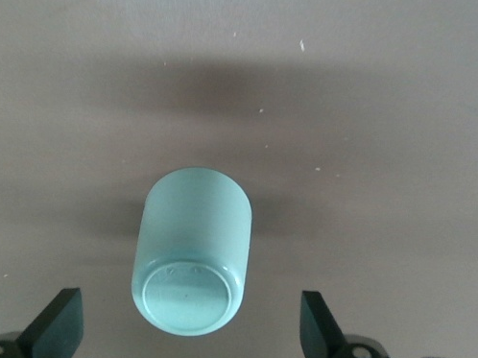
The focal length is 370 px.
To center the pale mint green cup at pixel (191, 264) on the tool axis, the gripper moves 0.3 cm left and 1.1 cm up.
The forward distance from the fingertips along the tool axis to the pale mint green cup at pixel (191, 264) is 1.3 cm.
